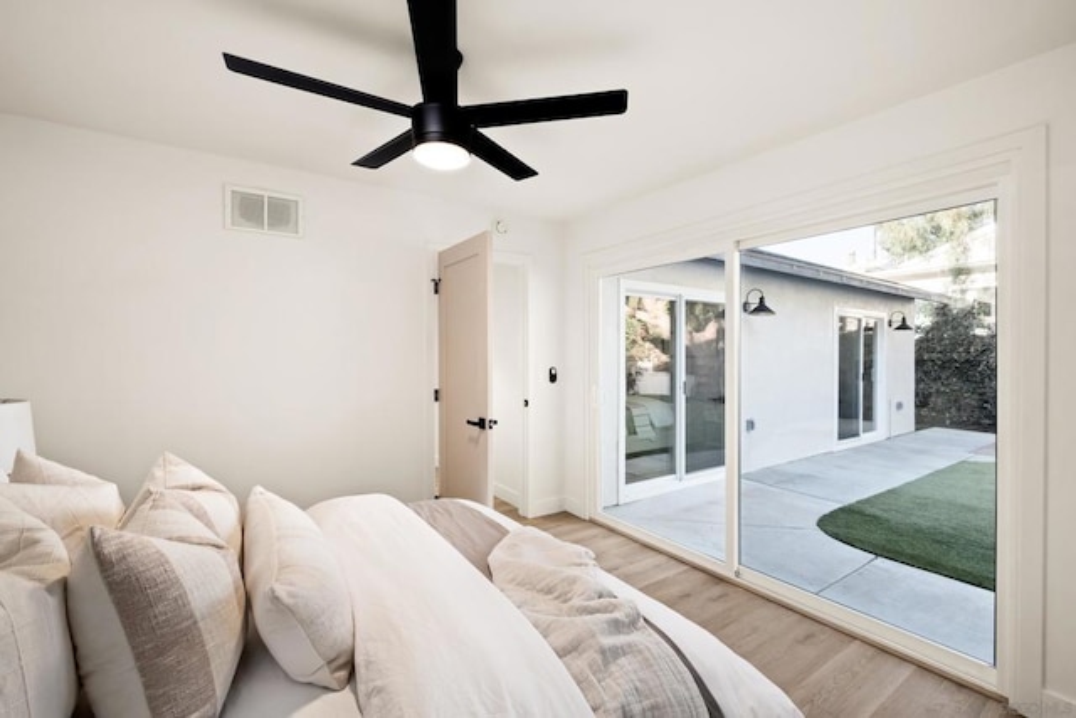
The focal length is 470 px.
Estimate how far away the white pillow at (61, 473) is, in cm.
143.8
